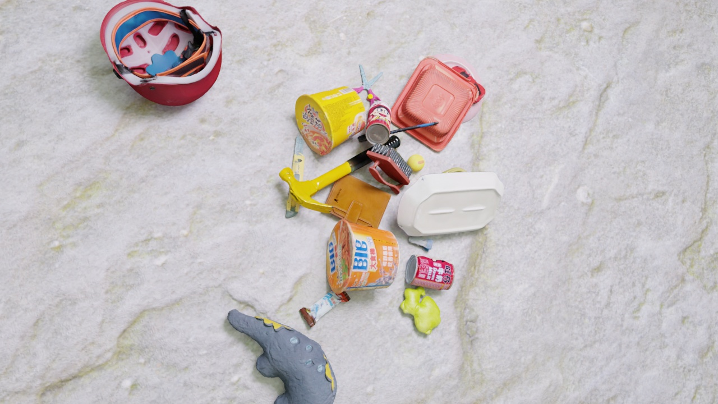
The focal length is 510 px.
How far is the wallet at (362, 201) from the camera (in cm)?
114.6
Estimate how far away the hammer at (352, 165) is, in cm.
113.7
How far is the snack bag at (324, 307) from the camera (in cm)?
107.2
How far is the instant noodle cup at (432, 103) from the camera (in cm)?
120.9
